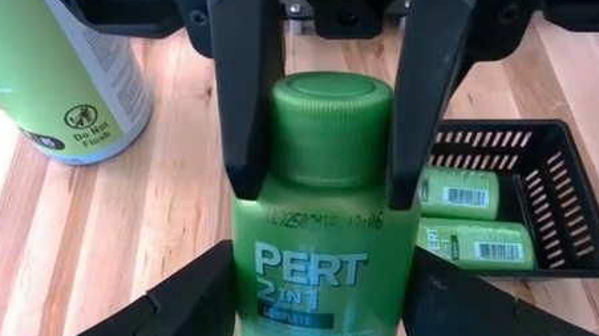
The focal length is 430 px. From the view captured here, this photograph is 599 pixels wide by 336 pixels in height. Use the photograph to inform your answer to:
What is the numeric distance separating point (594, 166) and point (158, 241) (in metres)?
0.35

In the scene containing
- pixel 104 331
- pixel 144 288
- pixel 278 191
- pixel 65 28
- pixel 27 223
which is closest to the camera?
pixel 104 331

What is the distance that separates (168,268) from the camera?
12.08 inches

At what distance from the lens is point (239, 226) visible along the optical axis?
0.09m

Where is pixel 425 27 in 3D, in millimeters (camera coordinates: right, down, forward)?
(24, -26, 84)

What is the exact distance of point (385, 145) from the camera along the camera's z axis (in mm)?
84

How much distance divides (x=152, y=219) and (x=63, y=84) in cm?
11.5

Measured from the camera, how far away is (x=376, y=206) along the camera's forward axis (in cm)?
8.1

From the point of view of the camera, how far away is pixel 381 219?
8.1cm

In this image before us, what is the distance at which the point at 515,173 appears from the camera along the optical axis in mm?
339

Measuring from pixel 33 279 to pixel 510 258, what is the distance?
334 millimetres

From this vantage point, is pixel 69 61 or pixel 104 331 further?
pixel 69 61

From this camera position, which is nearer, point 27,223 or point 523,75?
point 27,223

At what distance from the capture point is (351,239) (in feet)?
0.26

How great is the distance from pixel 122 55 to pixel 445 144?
24.7cm

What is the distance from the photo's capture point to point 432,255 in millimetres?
96

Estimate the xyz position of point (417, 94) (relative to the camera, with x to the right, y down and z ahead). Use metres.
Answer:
(0.021, -0.013, 0.079)

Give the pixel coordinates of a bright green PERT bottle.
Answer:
(310, 283)
